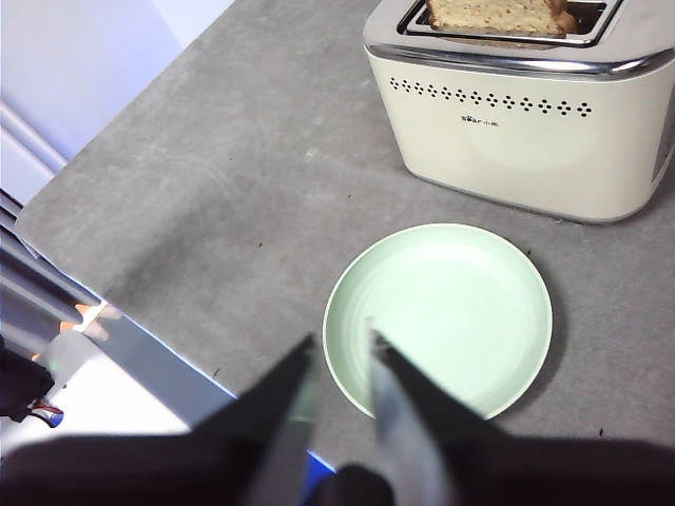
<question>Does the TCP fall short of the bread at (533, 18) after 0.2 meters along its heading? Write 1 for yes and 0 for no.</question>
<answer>1</answer>
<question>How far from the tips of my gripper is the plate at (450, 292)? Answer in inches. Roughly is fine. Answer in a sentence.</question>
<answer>The distance from the fingertips to the plate at (450, 292) is 13 inches.</answer>
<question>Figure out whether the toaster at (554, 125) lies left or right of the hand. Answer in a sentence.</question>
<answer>With respect to the fingers, the toaster at (554, 125) is located on the right.</answer>
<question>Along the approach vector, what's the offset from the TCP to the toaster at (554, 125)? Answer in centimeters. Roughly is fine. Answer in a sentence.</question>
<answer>The approach-axis offset between the TCP and the toaster at (554, 125) is 25 centimeters.</answer>
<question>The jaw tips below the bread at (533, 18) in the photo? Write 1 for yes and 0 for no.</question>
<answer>1.</answer>
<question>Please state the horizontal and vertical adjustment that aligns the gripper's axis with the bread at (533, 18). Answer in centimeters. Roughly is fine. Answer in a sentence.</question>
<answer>It's 13 centimeters right and 10 centimeters up in the gripper's frame.</answer>
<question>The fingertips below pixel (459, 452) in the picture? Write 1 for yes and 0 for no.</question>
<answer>0.</answer>
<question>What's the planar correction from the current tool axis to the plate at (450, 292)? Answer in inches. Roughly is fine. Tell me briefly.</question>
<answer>Go 4 inches right and 5 inches down.</answer>
